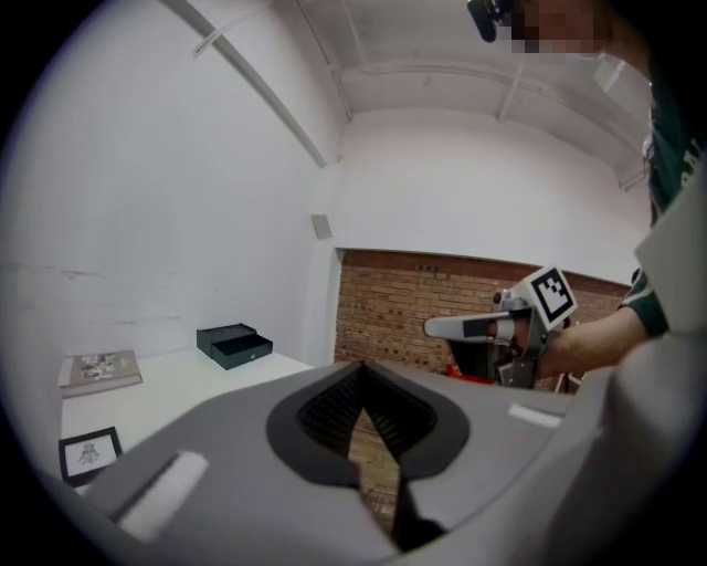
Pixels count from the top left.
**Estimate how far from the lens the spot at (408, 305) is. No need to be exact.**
about 138 centimetres

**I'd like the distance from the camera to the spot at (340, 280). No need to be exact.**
about 157 centimetres

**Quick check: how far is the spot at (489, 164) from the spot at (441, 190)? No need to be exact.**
about 62 centimetres

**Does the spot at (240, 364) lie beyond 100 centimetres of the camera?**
no

